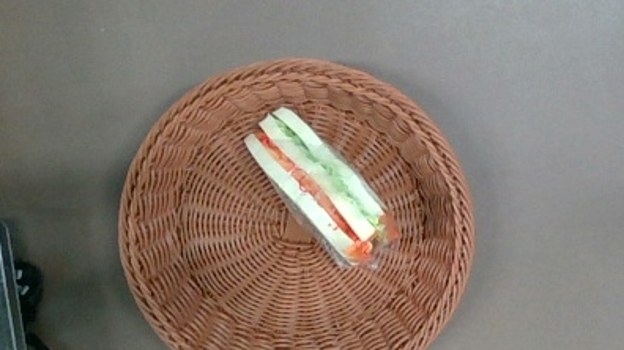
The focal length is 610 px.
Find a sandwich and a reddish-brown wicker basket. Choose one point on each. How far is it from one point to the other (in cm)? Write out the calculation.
Sandwich: pixel (322, 188), depth ≈ 45.2 cm
Reddish-brown wicker basket: pixel (232, 282), depth ≈ 55.7 cm
Offset across the image ≈ 12.6 cm
Depth offset = 55.7 - 45.2 = 10.5 cm
Total distance = √(offset across the image² + depth offset²) = √(12.6² + 10.5²) = 16.4 cm
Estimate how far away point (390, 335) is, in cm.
55.1
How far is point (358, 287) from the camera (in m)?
0.564
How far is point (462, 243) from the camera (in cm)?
51.6
